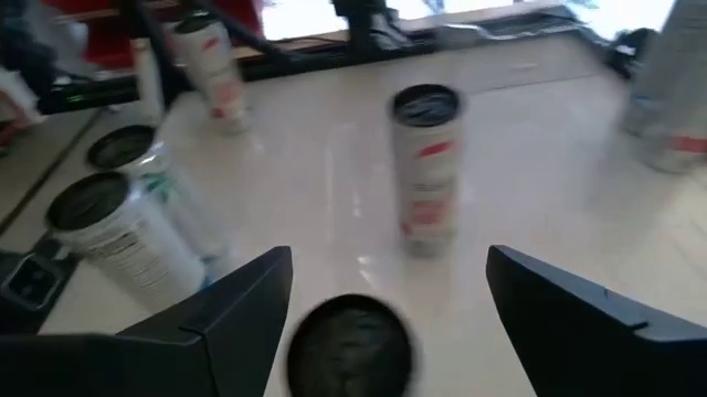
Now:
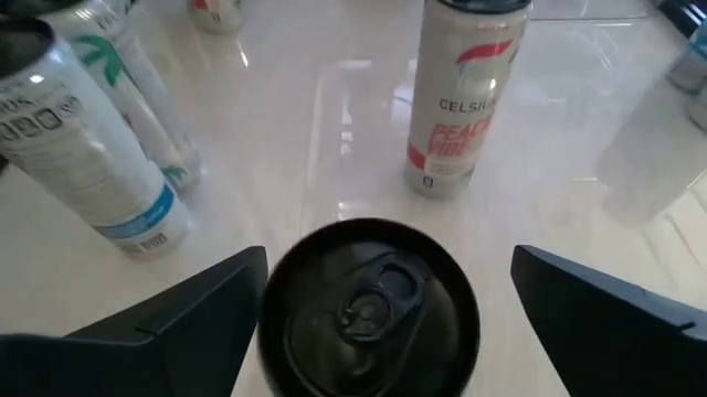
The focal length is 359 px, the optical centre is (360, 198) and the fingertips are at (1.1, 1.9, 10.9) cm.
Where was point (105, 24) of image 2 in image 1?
[159, 162]
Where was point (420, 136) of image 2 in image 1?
[404, 211]
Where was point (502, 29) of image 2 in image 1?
[444, 133]
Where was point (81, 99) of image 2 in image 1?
[148, 221]
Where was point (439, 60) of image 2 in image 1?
[404, 158]
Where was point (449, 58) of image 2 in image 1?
[410, 157]
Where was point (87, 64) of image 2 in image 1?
[149, 192]
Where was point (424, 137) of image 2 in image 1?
[408, 212]
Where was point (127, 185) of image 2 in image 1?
[178, 278]
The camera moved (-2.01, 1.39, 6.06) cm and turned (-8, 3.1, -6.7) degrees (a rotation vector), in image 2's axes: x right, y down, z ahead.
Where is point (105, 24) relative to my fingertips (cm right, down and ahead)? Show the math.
Same point in image 1: (159, 162)
Lens distortion: small
Corrected for the turn = (159, 162) rotated by (8, -3.1, 6.7) degrees = (135, 82)
Shift in y = 82 - 24 = 58 px
Pixels from centre = 82 - 198 = -116 px
Depth = (focal length × move down - pixels from centre × move ahead) / shift = (359 × 1.39 - (-116) × 6.06) / 58 = (499.01 - (-702.96)) / 58 = 1201.97 / 58 = 20.7 cm
Right of the camera ≈ -15.0 cm
Down from the camera ≈ -10.2 cm
From the fingertips = (right, down, depth) - fingertips = (-15.0, -10.2, 20.7) - (1.1, 1.9, 10.9) = (-16.1, -12.1, 9.8) cm
Between the fingers? no
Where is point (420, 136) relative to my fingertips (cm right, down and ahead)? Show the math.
Same point in image 1: (404, 211)
Lens distortion: small
Corrected for the turn = (404, 211) rotated by (8, -3.1, 6.7) degrees = (386, 165)
Shift in x = 386 - 420 = -34 px
Pixels from centre = 386 - 360 = 26 px
Depth = (focal length × move right - pixels from centre × move ahead) / shift = (359 × (-2.01) - 26 × 6.06) / (-34) = (-721.59 - 157.56) / (-34) = -879.15 / (-34) = 25.9 cm
Right of the camera = (x - centre x) × depth / focal length = (420 - 360) × 25.9 / 359 = 4.3 cm
Down from the camera = (y - centre y) × depth / focal length = (136 - 198) × 25.9 / 359 = -4.5 cm
From the fingertips = (right, down, depth) - fingertips = (4.3, -4.5, 25.9) - (1.1, 1.9, 10.9) = (3.2, -6.4, 15.0) cm
Between the fingers? no
